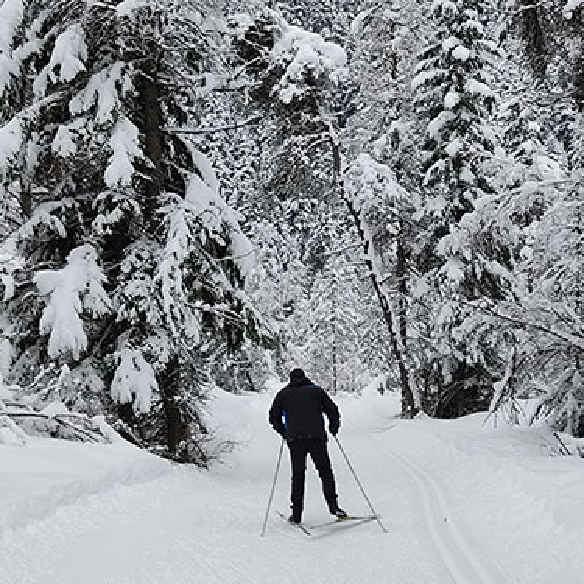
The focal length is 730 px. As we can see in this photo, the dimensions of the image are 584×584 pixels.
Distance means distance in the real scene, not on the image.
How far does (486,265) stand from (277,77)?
778 centimetres

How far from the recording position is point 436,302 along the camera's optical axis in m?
22.1

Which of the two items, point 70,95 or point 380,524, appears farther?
point 70,95

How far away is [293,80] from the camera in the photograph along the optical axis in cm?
1916

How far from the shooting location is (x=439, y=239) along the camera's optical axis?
21987 millimetres

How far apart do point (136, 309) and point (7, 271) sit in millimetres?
4053

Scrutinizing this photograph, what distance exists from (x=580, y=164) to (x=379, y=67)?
13067 millimetres

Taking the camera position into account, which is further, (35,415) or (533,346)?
(533,346)

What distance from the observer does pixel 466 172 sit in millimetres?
20720

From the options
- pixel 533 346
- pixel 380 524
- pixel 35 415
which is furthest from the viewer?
pixel 533 346

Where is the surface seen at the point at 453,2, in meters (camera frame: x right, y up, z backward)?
(4.67, 8.35, -20.94)

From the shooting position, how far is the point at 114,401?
12.2 meters

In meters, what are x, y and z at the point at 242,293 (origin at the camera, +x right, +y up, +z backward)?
(-0.90, -0.03, -13.31)

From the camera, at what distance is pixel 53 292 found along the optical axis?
11526 millimetres

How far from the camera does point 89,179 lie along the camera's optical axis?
504 inches

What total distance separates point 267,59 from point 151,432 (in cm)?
744

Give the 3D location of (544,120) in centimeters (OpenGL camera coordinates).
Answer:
(879, 597, -2522)

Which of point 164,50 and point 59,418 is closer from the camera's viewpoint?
point 59,418

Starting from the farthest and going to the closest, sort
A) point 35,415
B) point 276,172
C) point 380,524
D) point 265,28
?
point 276,172 > point 265,28 > point 35,415 > point 380,524

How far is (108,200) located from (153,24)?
3.02m

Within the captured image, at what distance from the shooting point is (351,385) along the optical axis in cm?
5949

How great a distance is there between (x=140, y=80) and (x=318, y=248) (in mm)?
34090

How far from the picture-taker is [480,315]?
12.3m
